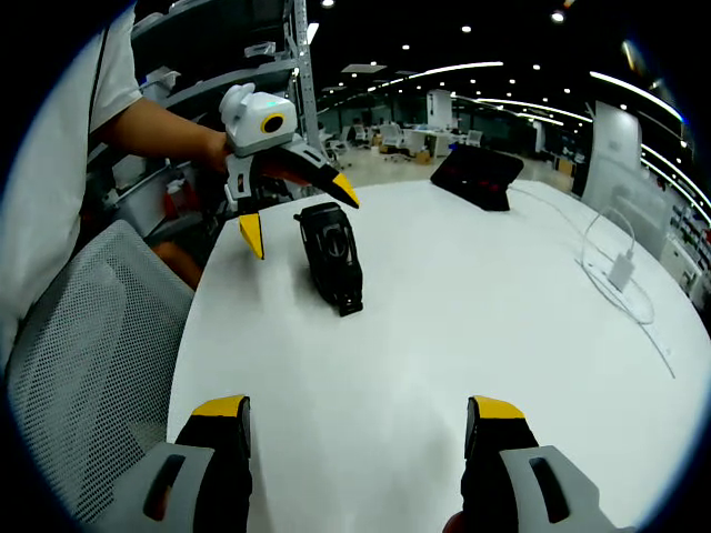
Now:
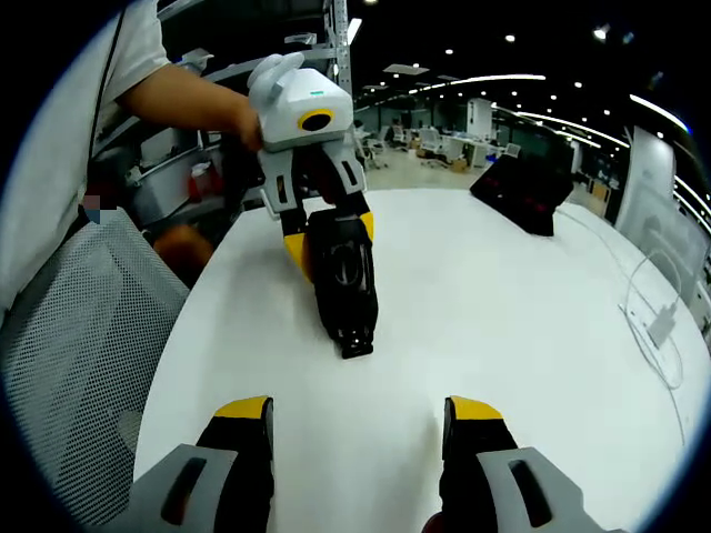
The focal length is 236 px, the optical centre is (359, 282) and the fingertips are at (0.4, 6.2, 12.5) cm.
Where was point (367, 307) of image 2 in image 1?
[354, 273]
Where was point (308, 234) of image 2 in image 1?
[303, 223]
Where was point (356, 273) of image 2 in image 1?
[343, 247]
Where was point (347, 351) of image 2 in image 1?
[343, 309]
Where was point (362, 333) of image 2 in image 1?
[352, 295]
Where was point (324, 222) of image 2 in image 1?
[315, 214]
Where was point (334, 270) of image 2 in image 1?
[328, 246]
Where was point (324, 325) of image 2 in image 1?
[321, 295]
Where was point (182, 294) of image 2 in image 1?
[189, 295]
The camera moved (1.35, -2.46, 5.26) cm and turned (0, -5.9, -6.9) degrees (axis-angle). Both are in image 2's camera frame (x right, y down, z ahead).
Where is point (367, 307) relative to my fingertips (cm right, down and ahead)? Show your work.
In image 1: (354, 273)
Lens distortion: small
With the camera's turn undone = (354, 273) rotated by (0, 5.9, 6.9) degrees = (379, 274)
Shift in y = 274 - 307 = -33 px
Pixels from centre = 274 - 282 = -8 px
Depth = (focal length * move down - pixels from centre * move ahead) / shift = (236 * (-2.46) - (-8) * 5.26) / (-33) = (-580.56 - (-42.08)) / (-33) = -538.48 / (-33) = 16.3 cm
Right of the camera = (x - centre x) * depth / focal length = (367 - 359) * 16.3 / 236 = 0.6 cm
Down from the camera = (y - centre y) * depth / focal length = (307 - 282) * 16.3 / 236 = 1.7 cm
Offset = (right, down, depth) - fingertips = (0.6, 1.7, 16.3) - (0.4, 6.2, 12.5) = (0.2, -4.5, 3.8) cm
Would closing now pinch that exact spot? no
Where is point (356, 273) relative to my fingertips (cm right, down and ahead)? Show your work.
In image 1: (343, 247)
Lens distortion: small
With the camera's turn undone = (343, 247) rotated by (0, 5.9, 6.9) degrees = (372, 247)
Shift in y = 247 - 273 = -26 px
Pixels from centre = 247 - 282 = -35 px
Depth = (focal length * move down - pixels from centre * move ahead) / shift = (236 * (-2.46) - (-35) * 5.26) / (-26) = (-580.56 - (-184.1)) / (-26) = -396.46 / (-26) = 15.2 cm
Right of the camera = (x - centre x) * depth / focal length = (356 - 359) * 15.2 / 236 = -0.2 cm
Down from the camera = (y - centre y) * depth / focal length = (273 - 282) * 15.2 / 236 = -0.6 cm
Offset = (right, down, depth) - fingertips = (-0.2, -0.6, 15.2) - (0.4, 6.2, 12.5) = (-0.6, -6.8, 2.7) cm
Would closing now pinch that exact spot? no
